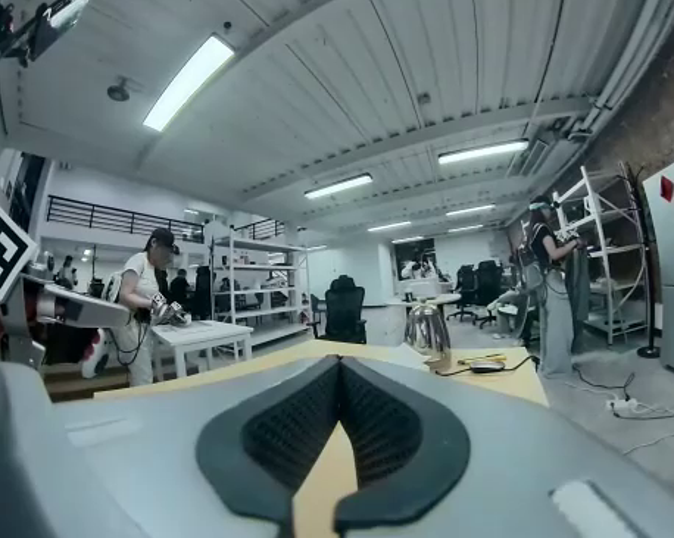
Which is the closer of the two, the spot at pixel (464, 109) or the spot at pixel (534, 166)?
The spot at pixel (464, 109)
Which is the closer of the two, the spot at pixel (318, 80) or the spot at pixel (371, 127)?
The spot at pixel (318, 80)
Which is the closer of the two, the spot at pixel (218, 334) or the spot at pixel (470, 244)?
The spot at pixel (218, 334)
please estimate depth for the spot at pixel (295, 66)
Around 4.7 ft
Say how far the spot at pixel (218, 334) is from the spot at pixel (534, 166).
Around 15.3 ft
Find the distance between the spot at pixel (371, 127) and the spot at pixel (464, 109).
Around 3.6 ft
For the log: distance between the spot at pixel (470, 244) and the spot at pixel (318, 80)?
Around 14.6 ft
